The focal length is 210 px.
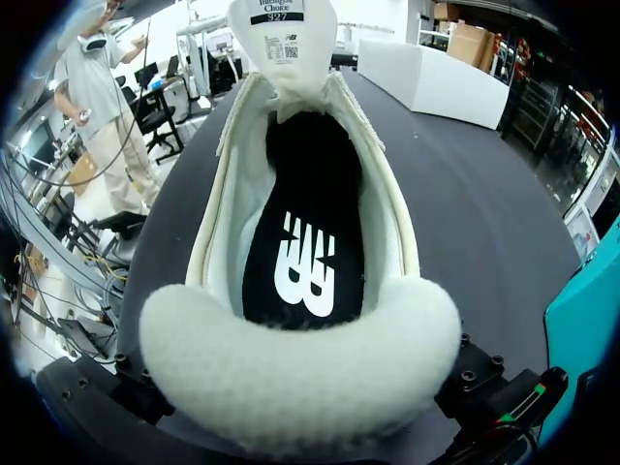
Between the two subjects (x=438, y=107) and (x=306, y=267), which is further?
(x=438, y=107)

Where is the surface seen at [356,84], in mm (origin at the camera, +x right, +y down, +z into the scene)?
(121, -371, 429)

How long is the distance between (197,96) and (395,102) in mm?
1847

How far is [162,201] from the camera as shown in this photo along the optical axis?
18.9 cm

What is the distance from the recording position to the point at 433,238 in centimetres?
15.2

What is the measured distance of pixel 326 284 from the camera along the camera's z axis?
0.310 feet

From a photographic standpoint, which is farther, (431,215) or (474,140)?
(474,140)

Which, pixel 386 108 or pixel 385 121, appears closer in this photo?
pixel 385 121

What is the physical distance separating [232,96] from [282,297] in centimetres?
50.4

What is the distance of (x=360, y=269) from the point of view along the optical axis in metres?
0.100

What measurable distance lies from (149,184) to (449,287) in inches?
62.20

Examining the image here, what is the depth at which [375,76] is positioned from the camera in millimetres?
425

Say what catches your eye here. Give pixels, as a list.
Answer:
- white tongue (281,39)

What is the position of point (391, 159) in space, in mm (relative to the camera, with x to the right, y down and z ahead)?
(95, -80, 217)

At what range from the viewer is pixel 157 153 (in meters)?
1.649

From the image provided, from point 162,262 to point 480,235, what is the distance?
29.7cm

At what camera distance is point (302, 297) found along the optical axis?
0.090m

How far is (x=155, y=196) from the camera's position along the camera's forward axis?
1.146m
